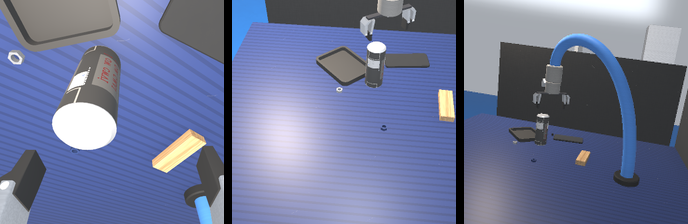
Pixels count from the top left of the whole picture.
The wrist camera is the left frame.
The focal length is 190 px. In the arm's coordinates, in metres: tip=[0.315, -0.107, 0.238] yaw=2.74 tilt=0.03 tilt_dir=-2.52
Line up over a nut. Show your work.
Nut: at (14, 59)
Going straight down, the gripper lands at: (124, 60)
Error right in the image ≈ -0.144 m
Error up in the image ≈ 0.007 m
Image right, in the arm's axes = (cos(yaw), sin(yaw)) = (cos(2.74), sin(2.74)) = (-0.920, 0.391)
Image up, in the arm's axes = (-sin(yaw), cos(yaw)) = (-0.391, -0.920)
Move = error right × image right + error up × image up = -0.144 × (-0.920, 0.391) + 0.007 × (-0.391, -0.920) = (0.130, -0.063) m
Goal = tip + move = (0.315, -0.107) + (0.130, -0.063) = (0.445, -0.170) m
Distance to move = √(0.130² + (-0.063)²) = 0.144 m
Lined up already (within 0.02 m)? 0.144 ≥ 0.02, so no
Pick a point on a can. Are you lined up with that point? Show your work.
Can: at (90, 101)
Going straight down, the gripper lands at: (124, 60)
Error right in the image ≈ -0.023 m
Error up in the image ≈ 0.022 m (measured in the arm's xy plane; from this camera angle, the point appears below the landing spot)
Image right, in the arm's axes = (cos(yaw), sin(yaw)) = (cos(2.74), sin(2.74)) = (-0.920, 0.391)
Image up, in the arm's axes = (-sin(yaw), cos(yaw)) = (-0.391, -0.920)
Move = error right × image right + error up × image up = -0.023 × (-0.920, 0.391) + 0.022 × (-0.391, -0.920) = (0.013, -0.029) m
Goal = tip + move = (0.315, -0.107) + (0.013, -0.029) = (0.328, -0.136) m
Distance to move = √(0.013² + (-0.029)²) = 0.032 m
Lined up (within 0.02 m)? 0.032 ≥ 0.02, so no
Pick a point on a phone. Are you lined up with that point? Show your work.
Phone: at (220, 29)
Going straight down, the gripper lands at: (124, 60)
Error right in the image ≈ 0.119 m
Error up in the image ≈ 0.040 m
Image right, in the arm's axes = (cos(yaw), sin(yaw)) = (cos(2.74), sin(2.74)) = (-0.920, 0.391)
Image up, in the arm's axes = (-sin(yaw), cos(yaw)) = (-0.391, -0.920)
Move = error right × image right + error up × image up = 0.119 × (-0.920, 0.391) + 0.040 × (-0.391, -0.920) = (-0.125, 0.010) m
Goal = tip + move = (0.315, -0.107) + (-0.125, 0.010) = (0.190, -0.097) m
Distance to move = √((-0.125)² + 0.010²) = 0.125 m
Lined up (within 0.02 m)? 0.125 ≥ 0.02, so no
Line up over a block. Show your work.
Block: at (178, 151)
Going straight down, the gripper lands at: (124, 60)
Error right in the image ≈ 0.094 m
Error up in the image ≈ -0.173 m
Image right, in the arm's axes = (cos(yaw), sin(yaw)) = (cos(2.74), sin(2.74)) = (-0.920, 0.391)
Image up, in the arm's axes = (-sin(yaw), cos(yaw)) = (-0.391, -0.920)
Move = error right × image right + error up × image up = 0.094 × (-0.920, 0.391) + (-0.173) × (-0.391, -0.920) = (-0.019, 0.196) m
Goal = tip + move = (0.315, -0.107) + (-0.019, 0.196) = (0.296, 0.089) m
Distance to move = √((-0.019)² + 0.196²) = 0.197 m
Lined up already (within 0.02 m)? 0.197 ≥ 0.02, so no
